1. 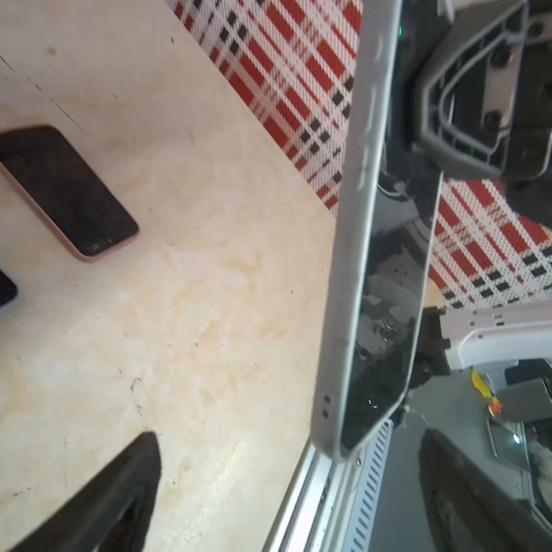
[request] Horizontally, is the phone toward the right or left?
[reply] right
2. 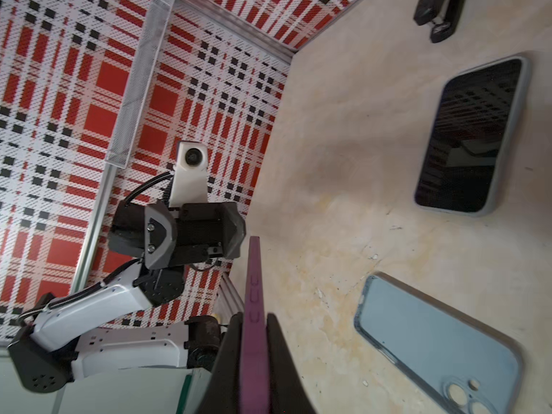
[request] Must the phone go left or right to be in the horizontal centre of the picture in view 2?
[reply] left
